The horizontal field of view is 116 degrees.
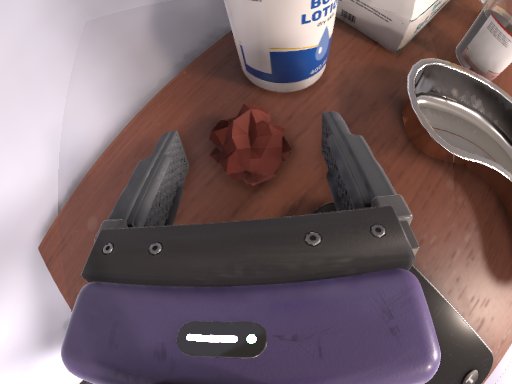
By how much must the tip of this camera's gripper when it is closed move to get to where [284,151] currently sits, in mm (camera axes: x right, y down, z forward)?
(20, 7, 1)

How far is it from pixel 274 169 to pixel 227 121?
1.65 inches

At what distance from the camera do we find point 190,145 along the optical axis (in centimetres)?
18.9

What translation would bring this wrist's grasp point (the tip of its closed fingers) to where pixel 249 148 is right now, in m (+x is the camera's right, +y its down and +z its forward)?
(-0.001, 0.007, -0.009)

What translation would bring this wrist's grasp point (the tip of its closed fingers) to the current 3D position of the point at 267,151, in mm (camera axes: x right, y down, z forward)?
(10, 9, -10)

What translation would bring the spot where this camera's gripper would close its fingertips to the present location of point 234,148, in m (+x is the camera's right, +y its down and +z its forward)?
(-0.009, 0.008, -0.015)

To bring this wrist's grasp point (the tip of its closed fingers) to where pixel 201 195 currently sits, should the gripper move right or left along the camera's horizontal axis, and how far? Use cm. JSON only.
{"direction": "left", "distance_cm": 3.6}

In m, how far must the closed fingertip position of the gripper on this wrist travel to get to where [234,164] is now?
0.020

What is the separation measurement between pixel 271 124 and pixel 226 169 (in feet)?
0.119

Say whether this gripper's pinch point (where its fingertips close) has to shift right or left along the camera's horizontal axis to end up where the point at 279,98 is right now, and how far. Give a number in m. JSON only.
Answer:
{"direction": "right", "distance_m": 0.022}

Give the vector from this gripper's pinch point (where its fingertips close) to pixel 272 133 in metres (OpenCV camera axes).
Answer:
(0.012, 0.000, -0.015)

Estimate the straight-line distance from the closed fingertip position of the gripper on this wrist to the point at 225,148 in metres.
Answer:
0.019

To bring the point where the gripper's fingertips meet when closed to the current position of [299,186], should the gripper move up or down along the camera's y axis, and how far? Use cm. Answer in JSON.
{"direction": "down", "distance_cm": 2.8}

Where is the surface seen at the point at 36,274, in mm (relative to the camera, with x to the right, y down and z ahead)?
(-282, 106, 224)

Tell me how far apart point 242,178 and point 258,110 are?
44 mm

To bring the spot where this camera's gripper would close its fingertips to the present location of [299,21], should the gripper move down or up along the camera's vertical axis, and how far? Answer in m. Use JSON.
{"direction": "up", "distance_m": 0.061}

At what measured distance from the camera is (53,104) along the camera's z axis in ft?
0.450

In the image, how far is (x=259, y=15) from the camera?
0.112 meters

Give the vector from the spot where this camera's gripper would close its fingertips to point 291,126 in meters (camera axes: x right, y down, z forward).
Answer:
(0.030, -0.017, 0.033)

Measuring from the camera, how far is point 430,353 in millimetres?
35
